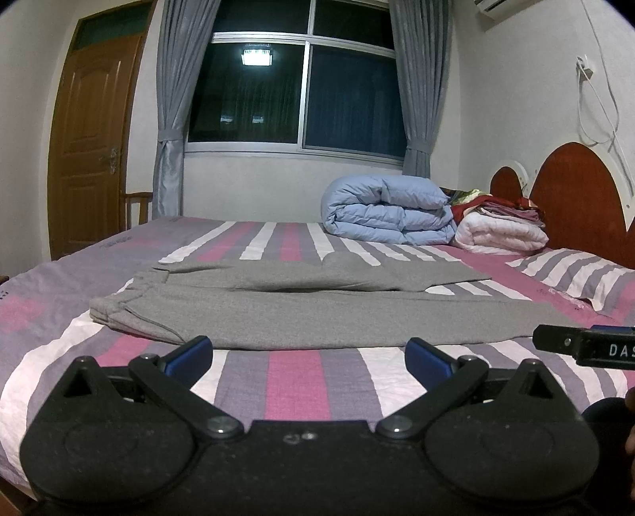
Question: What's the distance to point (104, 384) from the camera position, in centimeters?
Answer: 6.5 cm

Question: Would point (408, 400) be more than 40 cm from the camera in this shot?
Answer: no

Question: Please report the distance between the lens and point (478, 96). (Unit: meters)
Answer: 1.609 m

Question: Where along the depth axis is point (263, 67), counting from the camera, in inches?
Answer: 68.0 in

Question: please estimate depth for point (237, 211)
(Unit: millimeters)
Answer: 1912 mm

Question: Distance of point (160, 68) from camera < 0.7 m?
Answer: no

